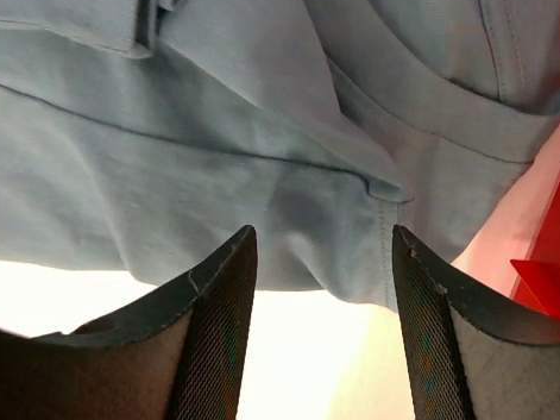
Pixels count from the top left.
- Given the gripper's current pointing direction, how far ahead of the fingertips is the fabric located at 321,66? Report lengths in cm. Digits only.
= 4.2
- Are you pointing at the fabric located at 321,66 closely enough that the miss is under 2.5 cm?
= No
